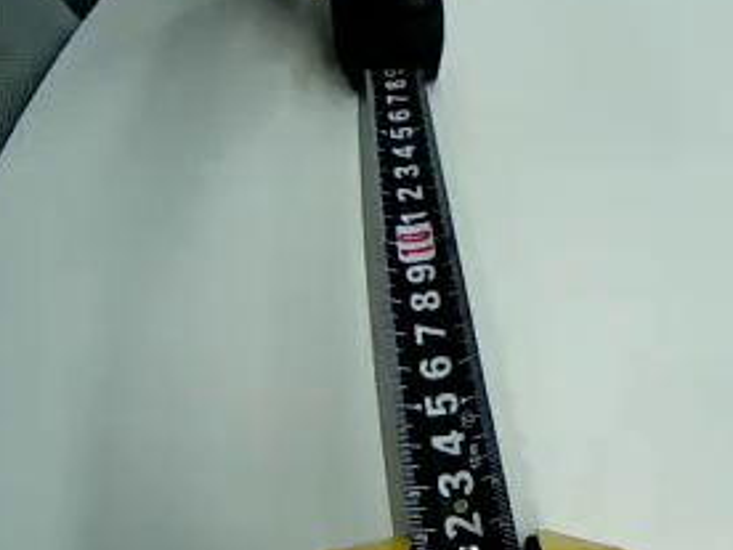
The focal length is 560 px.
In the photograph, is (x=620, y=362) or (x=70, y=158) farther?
(x=70, y=158)

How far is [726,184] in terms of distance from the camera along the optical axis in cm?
17.1

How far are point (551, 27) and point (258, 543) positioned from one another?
243 mm

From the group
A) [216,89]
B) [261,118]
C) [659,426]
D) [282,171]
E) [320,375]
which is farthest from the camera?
[216,89]

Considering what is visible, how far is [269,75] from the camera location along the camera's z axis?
0.802ft

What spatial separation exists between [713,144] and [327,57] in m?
0.17

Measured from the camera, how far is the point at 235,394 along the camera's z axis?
0.511 ft

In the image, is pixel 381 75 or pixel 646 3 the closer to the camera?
pixel 381 75

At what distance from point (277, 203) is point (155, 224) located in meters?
0.05

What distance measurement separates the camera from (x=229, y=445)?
0.482ft

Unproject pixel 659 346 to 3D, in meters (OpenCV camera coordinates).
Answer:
(0.082, 0.021, 0.143)

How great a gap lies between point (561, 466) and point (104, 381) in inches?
5.43

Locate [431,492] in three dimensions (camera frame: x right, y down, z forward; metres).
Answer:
(0.014, 0.051, 0.124)

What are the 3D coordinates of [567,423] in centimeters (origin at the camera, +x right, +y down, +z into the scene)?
(5.1, 3.9, 13.6)

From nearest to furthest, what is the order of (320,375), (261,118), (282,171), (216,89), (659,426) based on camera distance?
(659,426), (320,375), (282,171), (261,118), (216,89)

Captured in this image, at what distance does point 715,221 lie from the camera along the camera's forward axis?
16.3 centimetres

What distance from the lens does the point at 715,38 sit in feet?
0.74

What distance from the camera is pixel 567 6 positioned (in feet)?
0.82

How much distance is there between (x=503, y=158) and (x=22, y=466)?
0.642 ft

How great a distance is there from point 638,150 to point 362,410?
13.6 cm

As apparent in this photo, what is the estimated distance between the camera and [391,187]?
7.01 inches

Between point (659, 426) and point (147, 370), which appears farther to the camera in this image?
point (147, 370)

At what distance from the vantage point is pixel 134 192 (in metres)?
0.21
